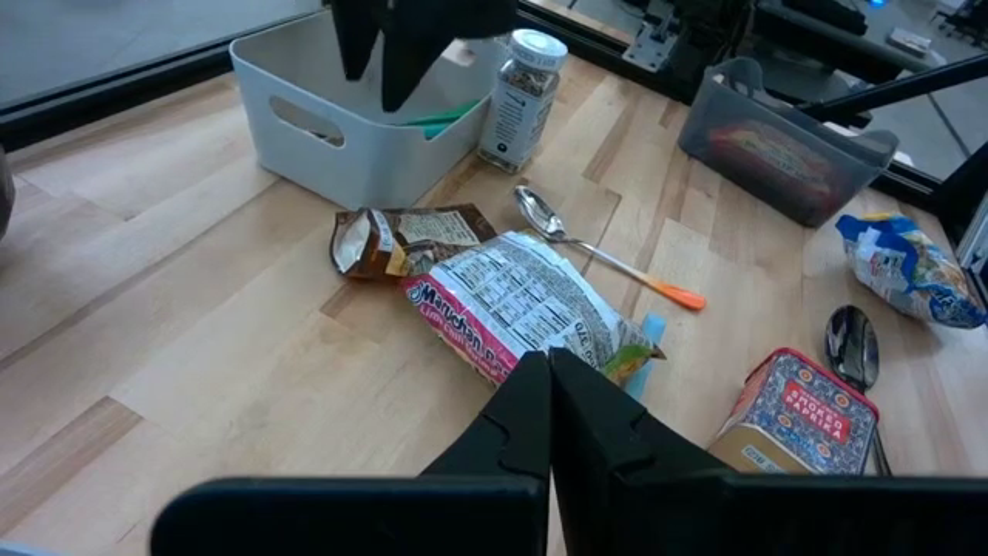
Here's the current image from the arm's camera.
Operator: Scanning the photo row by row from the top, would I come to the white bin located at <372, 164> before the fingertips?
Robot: Yes.
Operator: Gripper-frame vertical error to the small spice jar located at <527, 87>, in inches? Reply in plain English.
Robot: For the arm to point straight at the small spice jar located at <527, 87>, its up/down shift in the gripper's frame is 2.6 inches up.
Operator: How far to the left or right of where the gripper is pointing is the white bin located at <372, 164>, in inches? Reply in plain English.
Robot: The lateral move that lines the hand up with the white bin located at <372, 164> is 3.6 inches to the left.
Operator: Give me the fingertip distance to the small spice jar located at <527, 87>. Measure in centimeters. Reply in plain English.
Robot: Measured from the fingertips, the small spice jar located at <527, 87> is 32.9 centimeters away.
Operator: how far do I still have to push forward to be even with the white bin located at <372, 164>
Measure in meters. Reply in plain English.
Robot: To be level with the white bin located at <372, 164>, the gripper must still advance 0.227 meters.
